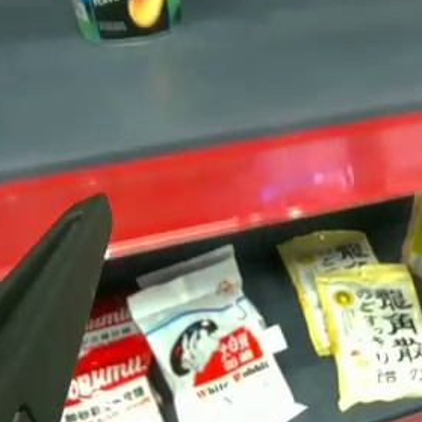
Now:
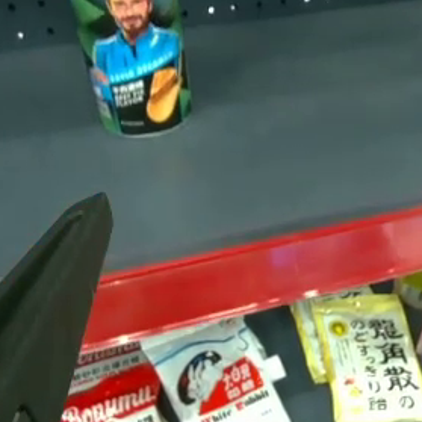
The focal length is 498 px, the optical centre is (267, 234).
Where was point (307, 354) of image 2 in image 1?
[310, 325]
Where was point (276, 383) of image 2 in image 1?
[276, 354]
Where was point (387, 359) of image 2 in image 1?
[396, 329]
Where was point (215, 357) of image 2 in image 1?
[211, 327]
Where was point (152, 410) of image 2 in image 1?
[142, 381]
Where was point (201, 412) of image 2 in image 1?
[196, 383]
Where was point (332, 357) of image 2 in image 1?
[336, 328]
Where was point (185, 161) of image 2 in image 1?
[172, 66]
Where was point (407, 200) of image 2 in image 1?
out of view
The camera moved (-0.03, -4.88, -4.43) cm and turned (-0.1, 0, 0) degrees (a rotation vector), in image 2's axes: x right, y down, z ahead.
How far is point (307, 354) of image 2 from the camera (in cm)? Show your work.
In image 1: (310, 325)
Lens distortion: small
Corrected for the turn = (310, 325) rotated by (0.1, 0, 0) degrees = (310, 324)
Disparity in y = 324 - 354 = -30 px
Pixels from centre = 324 - 234 = 90 px
Depth = (focal length × move down - pixels from centre × move ahead) / disparity = (498 × (-4.88) - 90 × (-4.43)) / (-30) = (-2430.24 - (-398.7)) / (-30) = -2031.54 / (-30) = 67.7 cm
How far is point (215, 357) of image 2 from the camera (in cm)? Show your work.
In image 1: (211, 327)
Lens distortion: small
Corrected for the turn = (211, 327) rotated by (0.1, 0, 0) degrees = (211, 326)
Disparity in y = 326 - 357 = -31 px
Pixels from centre = 326 - 234 = 92 px
Depth = (focal length × move down - pixels from centre × move ahead) / disparity = (498 × (-4.88) - 92 × (-4.43)) / (-31) = (-2430.24 - (-407.56)) / (-31) = -2022.68 / (-31) = 65.2 cm
